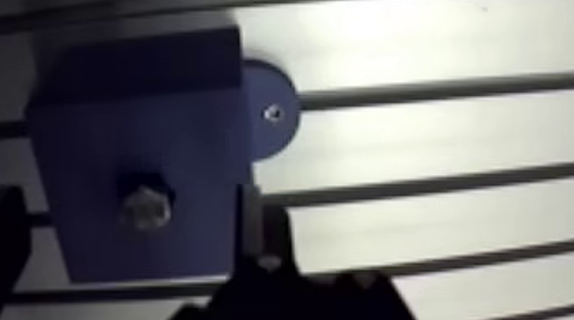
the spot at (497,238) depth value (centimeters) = 33.7
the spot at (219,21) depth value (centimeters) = 27.0
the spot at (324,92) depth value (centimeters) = 29.6
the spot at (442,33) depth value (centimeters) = 28.0
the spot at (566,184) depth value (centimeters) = 32.5
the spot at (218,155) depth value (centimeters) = 22.1
